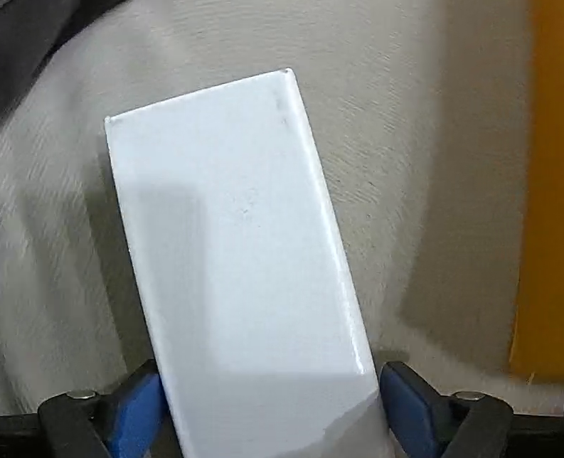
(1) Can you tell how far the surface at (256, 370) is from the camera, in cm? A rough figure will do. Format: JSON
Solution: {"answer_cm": 12}
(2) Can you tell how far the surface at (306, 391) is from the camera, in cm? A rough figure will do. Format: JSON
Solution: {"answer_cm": 12}
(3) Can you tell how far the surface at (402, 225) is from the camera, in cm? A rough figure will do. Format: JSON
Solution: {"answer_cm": 17}
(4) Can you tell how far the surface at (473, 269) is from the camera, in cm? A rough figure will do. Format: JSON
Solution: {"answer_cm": 17}
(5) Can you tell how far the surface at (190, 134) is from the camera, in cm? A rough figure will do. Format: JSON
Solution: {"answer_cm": 13}
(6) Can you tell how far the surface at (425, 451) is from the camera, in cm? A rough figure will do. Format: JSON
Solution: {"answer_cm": 10}
